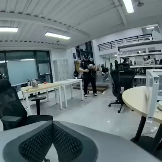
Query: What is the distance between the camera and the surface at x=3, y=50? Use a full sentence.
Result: The range from the camera to the surface at x=3, y=50 is 236.2 centimetres.
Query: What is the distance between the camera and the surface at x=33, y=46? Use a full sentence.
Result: The range from the camera to the surface at x=33, y=46 is 338.8 centimetres.
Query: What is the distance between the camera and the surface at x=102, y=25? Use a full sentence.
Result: The range from the camera to the surface at x=102, y=25 is 323.2 centimetres.
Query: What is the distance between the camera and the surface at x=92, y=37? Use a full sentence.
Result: The range from the camera to the surface at x=92, y=37 is 412.4 centimetres.
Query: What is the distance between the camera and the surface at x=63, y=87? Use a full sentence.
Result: The range from the camera to the surface at x=63, y=87 is 216.8 centimetres.
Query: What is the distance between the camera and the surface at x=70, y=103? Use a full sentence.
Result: The range from the camera to the surface at x=70, y=103 is 255.8 centimetres.
